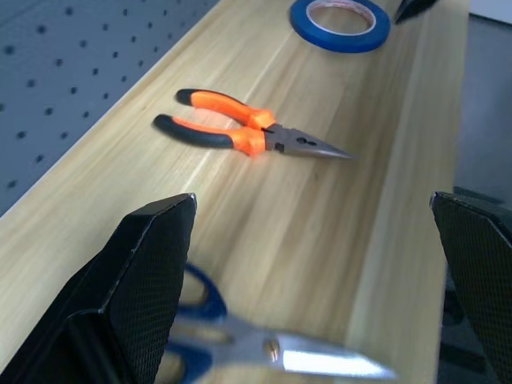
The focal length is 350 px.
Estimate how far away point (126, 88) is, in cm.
30.4
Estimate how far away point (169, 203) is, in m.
0.090
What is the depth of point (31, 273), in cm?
20.9
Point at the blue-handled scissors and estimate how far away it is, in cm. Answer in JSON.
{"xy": [248, 344], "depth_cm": 19.1}
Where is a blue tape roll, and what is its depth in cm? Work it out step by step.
Pixel: (372, 39)
Edge pixels: (290, 11), (388, 33)
Size in the image = sqrt((388 - 290)^2 + (33 - 11)^2) = 100 px
Actual size ≈ 11.1 cm
Distance = focal length * actual size / size in the image = 350 * 11.1 / 100 = 38.9 cm
